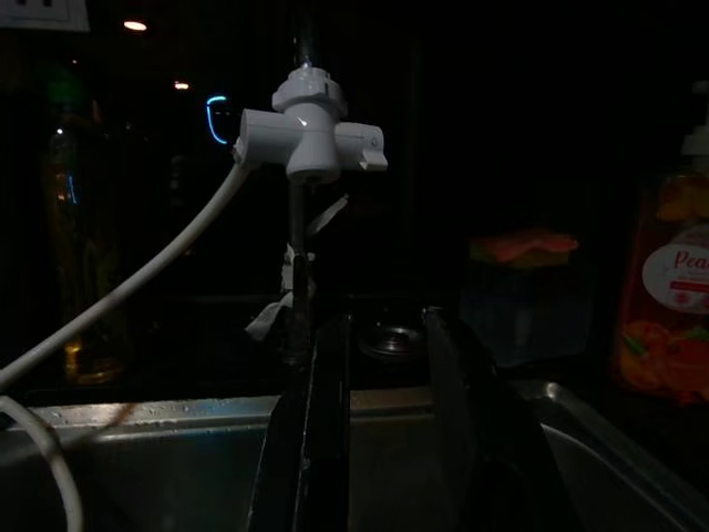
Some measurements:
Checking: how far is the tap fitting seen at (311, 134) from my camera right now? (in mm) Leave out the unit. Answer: 251
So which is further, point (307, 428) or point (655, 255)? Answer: point (655, 255)
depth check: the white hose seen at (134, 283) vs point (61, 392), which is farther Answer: point (61, 392)
